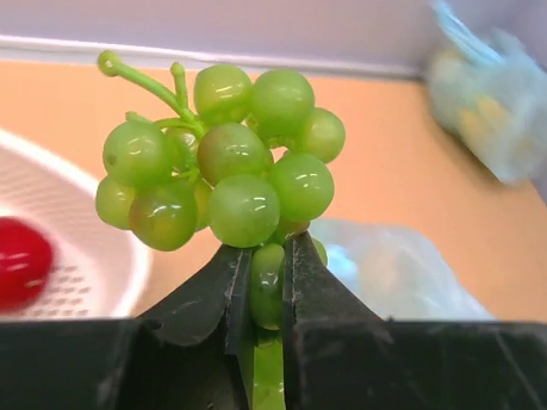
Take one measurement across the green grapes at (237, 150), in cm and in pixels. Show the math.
Real size ≈ 2.0 cm
Endpoints: (199, 159), (263, 144)
Apparent size = √((263 - 199)² + (159 - 144)²) = 66 px
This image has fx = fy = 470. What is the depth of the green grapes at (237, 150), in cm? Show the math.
Distance from the camera = focal length · real size / apparent size = 470 · 2.0 / 66 = 14.2 cm
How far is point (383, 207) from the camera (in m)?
0.635
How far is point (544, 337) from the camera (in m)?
0.033
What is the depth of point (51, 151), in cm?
49.2
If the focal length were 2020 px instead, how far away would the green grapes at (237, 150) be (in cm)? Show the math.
Distance from the camera = focal length · real size / apparent size = 2020 · 2.0 / 66 = 61.2 cm
